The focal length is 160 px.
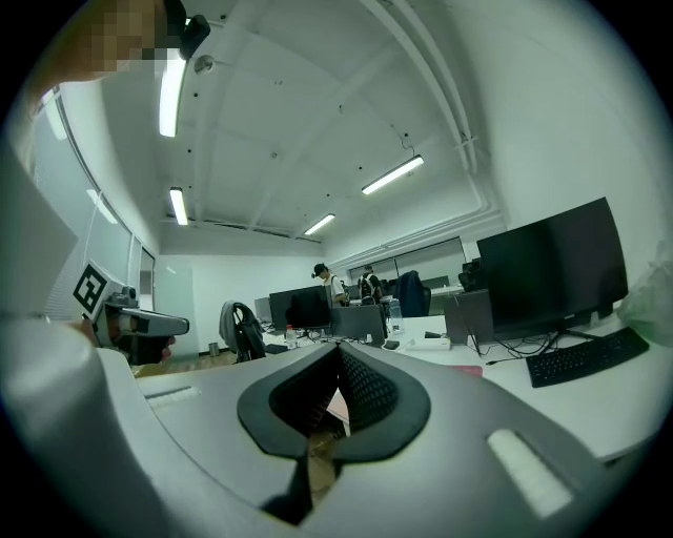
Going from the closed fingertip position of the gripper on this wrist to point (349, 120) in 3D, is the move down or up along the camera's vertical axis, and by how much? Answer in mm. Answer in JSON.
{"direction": "up", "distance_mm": 2198}

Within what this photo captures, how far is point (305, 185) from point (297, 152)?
1.005 metres

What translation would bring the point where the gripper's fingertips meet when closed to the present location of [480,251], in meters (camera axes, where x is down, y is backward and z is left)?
(-0.105, -0.368, -0.532)

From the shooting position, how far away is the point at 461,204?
2553mm

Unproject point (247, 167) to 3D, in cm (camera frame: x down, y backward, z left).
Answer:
(-181.9, -241.9, 169.3)

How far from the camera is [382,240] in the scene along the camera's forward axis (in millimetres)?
4009

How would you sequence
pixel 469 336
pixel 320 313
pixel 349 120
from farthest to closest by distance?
pixel 349 120
pixel 320 313
pixel 469 336

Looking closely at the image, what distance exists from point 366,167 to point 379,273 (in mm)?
2901

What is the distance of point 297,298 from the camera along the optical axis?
134.3cm

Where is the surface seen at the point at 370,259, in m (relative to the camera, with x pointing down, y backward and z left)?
(-0.191, -4.535, -0.917)

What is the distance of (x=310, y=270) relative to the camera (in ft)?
17.298

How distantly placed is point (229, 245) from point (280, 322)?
3.625m

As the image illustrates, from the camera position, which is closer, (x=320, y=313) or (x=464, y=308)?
(x=464, y=308)

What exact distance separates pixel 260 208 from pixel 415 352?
4.012 meters

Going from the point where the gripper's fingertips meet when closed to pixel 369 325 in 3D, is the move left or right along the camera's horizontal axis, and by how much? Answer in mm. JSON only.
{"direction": "right", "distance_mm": 210}

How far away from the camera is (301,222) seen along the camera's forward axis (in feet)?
15.345

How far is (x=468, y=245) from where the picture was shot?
2.777m

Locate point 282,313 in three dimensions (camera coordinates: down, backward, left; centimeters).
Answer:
(44.7, -138.9, 52.7)

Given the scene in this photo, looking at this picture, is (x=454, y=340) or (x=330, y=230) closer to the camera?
(x=454, y=340)

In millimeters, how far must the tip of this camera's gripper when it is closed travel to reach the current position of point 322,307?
1191

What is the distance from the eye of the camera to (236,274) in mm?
3743

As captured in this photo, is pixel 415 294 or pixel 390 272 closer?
pixel 415 294

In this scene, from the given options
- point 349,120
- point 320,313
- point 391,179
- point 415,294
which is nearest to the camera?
point 320,313

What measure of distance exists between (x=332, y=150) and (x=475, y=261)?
301.1 centimetres

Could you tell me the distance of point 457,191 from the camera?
2.570 m

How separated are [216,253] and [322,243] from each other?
3.566m

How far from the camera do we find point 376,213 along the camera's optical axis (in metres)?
4.103
